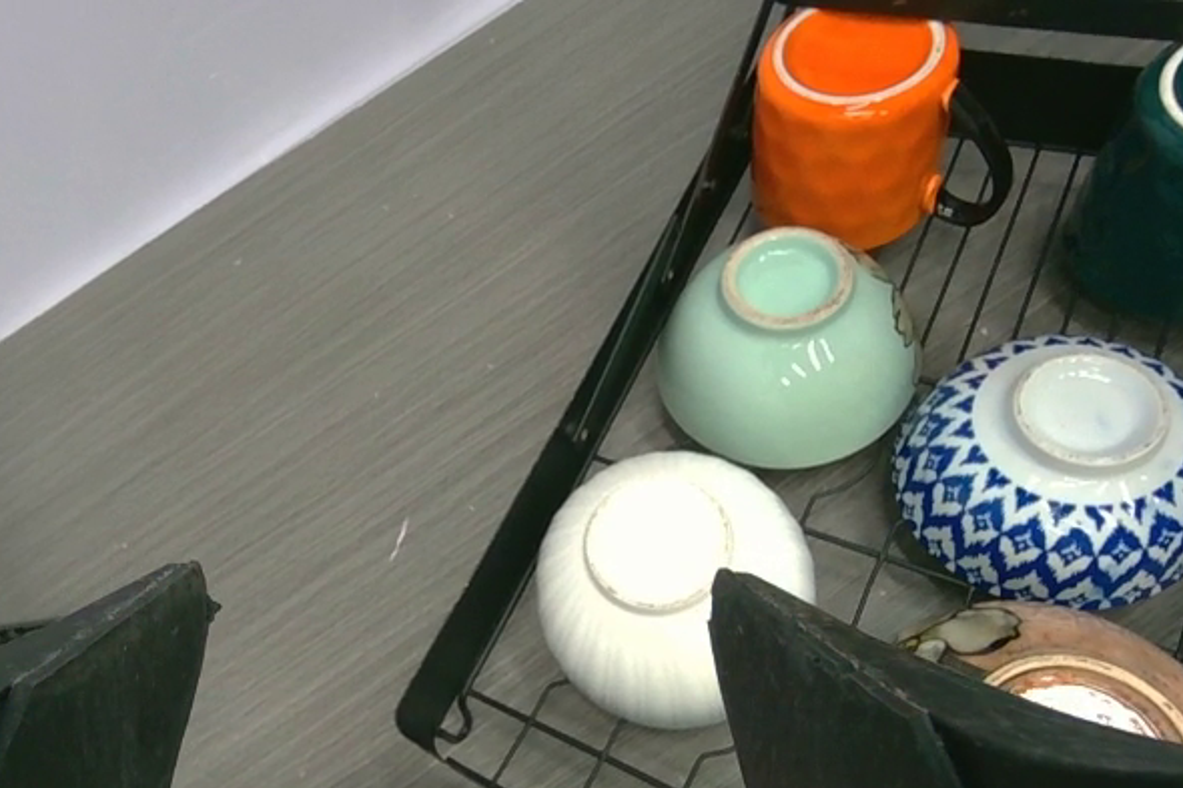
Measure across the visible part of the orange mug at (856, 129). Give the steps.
True size ≈ 10.1 cm
Edges: (754, 126), (1000, 135)
Size in the image = √((1000 - 754)² + (135 - 126)²) = 246 px
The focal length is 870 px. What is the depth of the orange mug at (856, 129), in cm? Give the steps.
Distance = focal length · true size / size in the image = 870 · 10.1 / 246 = 35.7 cm
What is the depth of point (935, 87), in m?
0.35
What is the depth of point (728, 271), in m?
0.37
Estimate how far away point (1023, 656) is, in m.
0.27
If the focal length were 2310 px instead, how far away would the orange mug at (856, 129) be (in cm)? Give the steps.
Distance = focal length · true size / size in the image = 2310 · 10.1 / 246 = 94.8 cm
